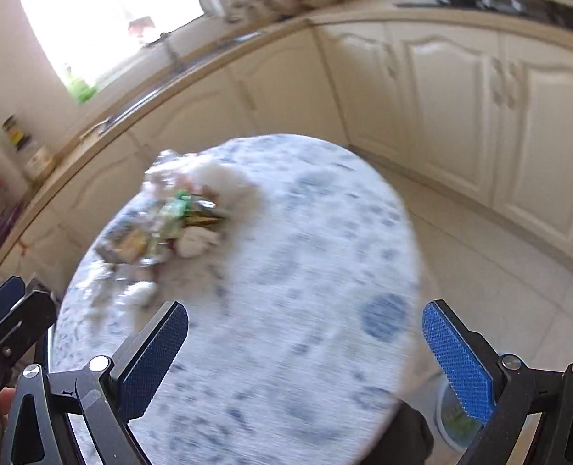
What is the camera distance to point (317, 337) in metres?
0.210

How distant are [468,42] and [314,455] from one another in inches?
34.35

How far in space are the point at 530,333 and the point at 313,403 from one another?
0.881 m

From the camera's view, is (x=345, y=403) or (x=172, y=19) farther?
(x=172, y=19)

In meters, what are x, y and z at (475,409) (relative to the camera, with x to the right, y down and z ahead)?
(0.057, 0.056, 0.060)

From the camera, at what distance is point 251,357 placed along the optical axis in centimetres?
21.8

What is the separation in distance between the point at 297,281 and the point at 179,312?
15.7 cm

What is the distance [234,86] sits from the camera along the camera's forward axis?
937 mm

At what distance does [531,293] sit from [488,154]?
498 millimetres

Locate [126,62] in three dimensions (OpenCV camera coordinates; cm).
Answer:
(-87.4, -88.8, 113.4)

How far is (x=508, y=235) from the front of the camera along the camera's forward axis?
2.723ft

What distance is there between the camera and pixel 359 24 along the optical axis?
2.487ft

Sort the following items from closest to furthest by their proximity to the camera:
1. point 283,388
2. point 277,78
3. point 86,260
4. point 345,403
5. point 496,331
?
1. point 345,403
2. point 283,388
3. point 86,260
4. point 496,331
5. point 277,78

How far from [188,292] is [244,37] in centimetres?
119.7

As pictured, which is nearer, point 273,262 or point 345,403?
point 345,403

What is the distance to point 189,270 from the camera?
1.028ft

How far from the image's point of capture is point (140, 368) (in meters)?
0.073

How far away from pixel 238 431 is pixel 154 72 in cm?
151.6

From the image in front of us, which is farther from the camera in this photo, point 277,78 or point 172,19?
point 172,19

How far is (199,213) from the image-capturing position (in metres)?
0.338

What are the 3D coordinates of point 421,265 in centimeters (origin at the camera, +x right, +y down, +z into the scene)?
(11.2, 2.9, 21.7)

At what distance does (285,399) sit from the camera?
0.185m

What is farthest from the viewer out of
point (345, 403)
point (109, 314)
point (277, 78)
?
point (277, 78)
